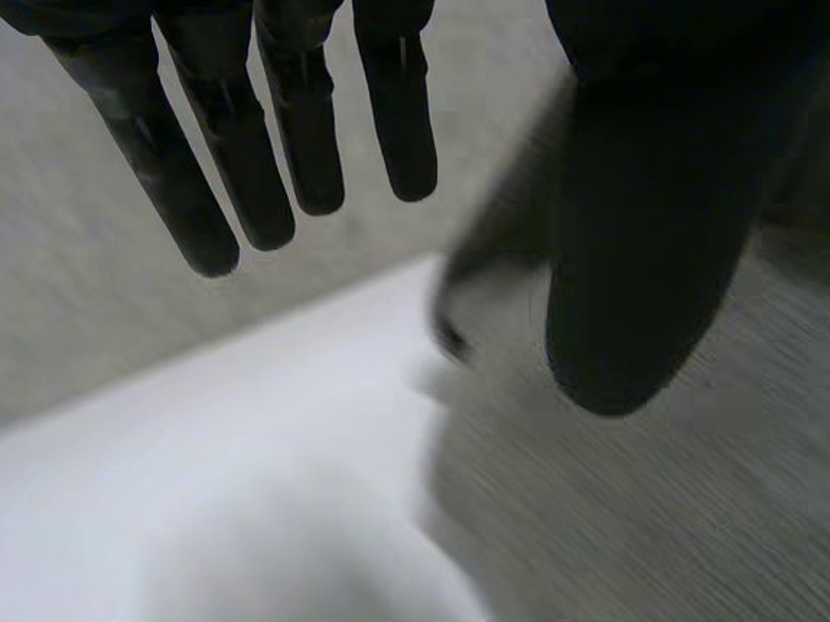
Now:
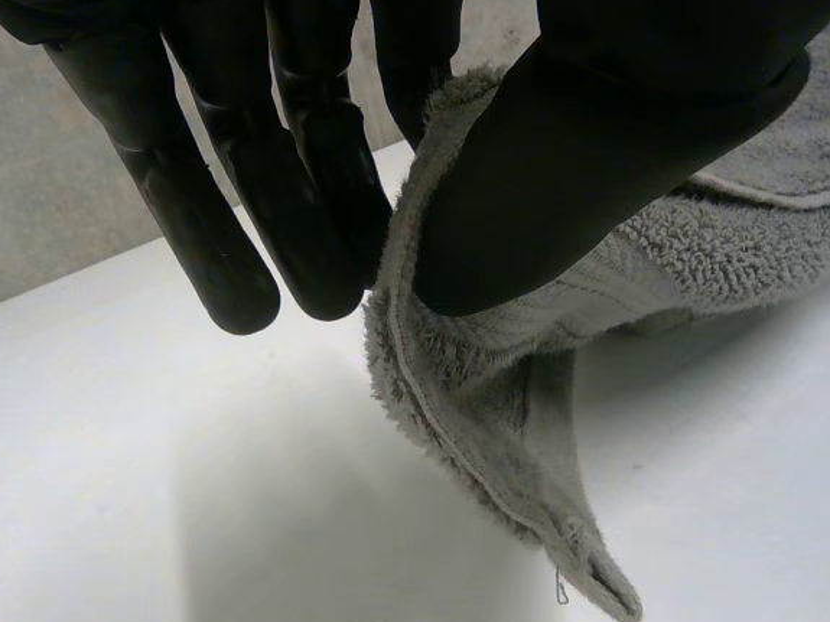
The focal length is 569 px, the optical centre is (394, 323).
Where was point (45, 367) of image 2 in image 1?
out of view
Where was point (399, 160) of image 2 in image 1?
[231, 366]
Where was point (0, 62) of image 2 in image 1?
out of view
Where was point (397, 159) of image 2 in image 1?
[231, 364]
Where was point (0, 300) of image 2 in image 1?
out of view
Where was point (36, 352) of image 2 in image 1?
out of view
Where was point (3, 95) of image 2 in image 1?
out of view
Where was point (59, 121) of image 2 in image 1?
out of view
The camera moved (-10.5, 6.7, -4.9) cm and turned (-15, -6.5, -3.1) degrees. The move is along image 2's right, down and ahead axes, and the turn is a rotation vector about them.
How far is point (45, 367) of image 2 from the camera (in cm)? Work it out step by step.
In image 1: out of view, so can't triangulate
Estimated depth ≈ 45.7 cm
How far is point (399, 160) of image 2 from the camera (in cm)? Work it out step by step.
In image 1: (231, 366)
Lens distortion: small
Corrected for the turn = (231, 366) rotated by (15, 6.5, 3.1) degrees = (299, 209)
Disparity in x = 299 - 399 = -100 px
Pixels from centre = 299 - 394 = -95 px
Depth = (focal length × move right - pixels from centre × move ahead) / disparity = (569 × (-10.5) - (-95) × (-4.9)) / (-100) = (-5974.5 - 465.5) / (-100) = -6440 / (-100) = 64.4 cm
